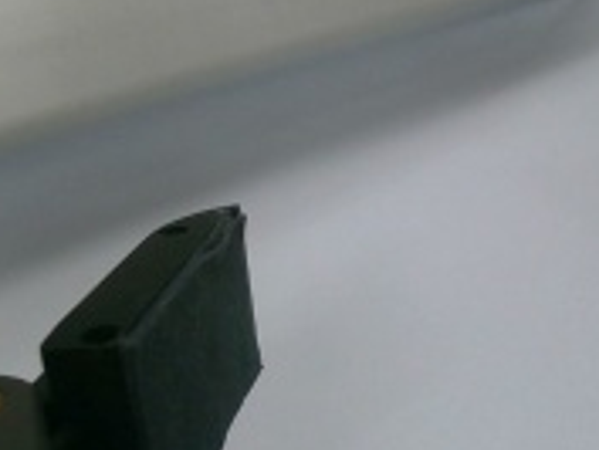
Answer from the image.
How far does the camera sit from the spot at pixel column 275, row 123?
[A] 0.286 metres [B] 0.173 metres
A
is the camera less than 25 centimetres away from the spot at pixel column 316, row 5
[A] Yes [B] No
B
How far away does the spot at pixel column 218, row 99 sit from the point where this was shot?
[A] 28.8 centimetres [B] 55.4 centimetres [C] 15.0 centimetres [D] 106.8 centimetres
A
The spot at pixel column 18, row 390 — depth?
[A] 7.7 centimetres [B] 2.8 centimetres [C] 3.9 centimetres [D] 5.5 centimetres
A
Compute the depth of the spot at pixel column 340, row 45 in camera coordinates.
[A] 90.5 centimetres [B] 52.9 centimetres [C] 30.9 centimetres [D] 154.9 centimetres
C
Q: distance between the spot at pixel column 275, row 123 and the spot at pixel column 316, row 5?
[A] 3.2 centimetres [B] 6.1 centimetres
B
